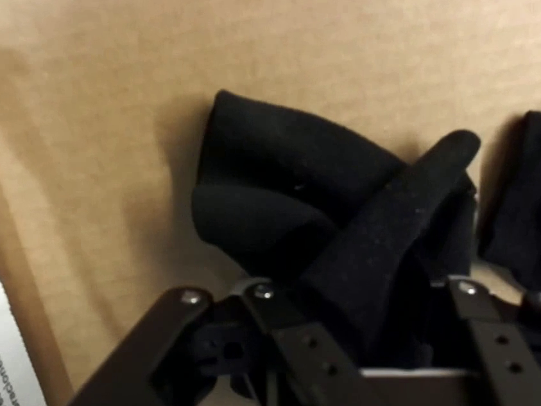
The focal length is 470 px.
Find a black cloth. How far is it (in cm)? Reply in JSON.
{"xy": [281, 157], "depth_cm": 14.9}
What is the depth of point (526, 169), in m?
0.166
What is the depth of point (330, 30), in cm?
15.7
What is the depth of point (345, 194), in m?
0.149
